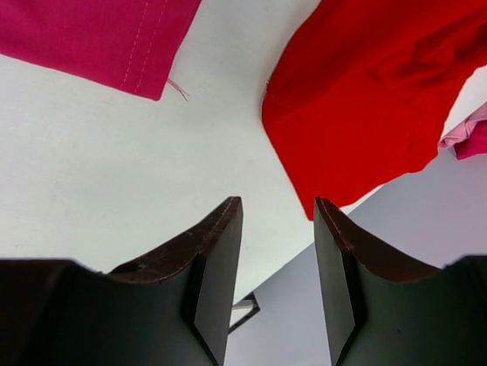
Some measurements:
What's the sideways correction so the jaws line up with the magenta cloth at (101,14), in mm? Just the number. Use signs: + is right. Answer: -76
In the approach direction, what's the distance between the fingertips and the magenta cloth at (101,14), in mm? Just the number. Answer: 61
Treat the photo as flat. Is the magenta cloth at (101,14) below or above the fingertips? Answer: above
